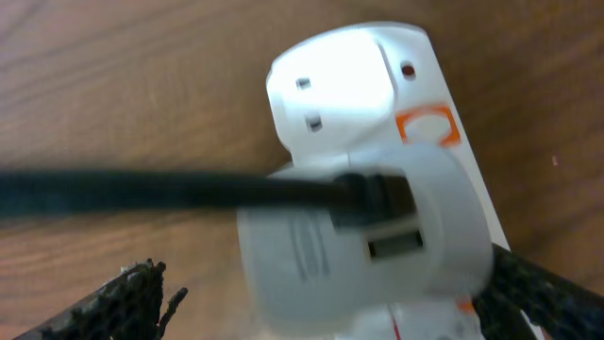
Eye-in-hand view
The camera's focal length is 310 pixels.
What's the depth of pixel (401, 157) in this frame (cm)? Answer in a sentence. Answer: From the viewpoint of this photo, pixel (401, 157) is 8 cm away.
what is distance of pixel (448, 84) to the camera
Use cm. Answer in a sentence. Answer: Looking through the camera, pixel (448, 84) is about 13 cm away.
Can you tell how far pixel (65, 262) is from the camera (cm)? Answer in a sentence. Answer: The distance from the camera to pixel (65, 262) is 18 cm.
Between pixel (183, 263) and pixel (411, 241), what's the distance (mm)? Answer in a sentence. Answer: The segment joining pixel (183, 263) and pixel (411, 241) has a length of 124 mm.
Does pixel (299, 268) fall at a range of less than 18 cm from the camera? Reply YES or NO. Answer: YES.
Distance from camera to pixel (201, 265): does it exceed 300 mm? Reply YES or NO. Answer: NO.
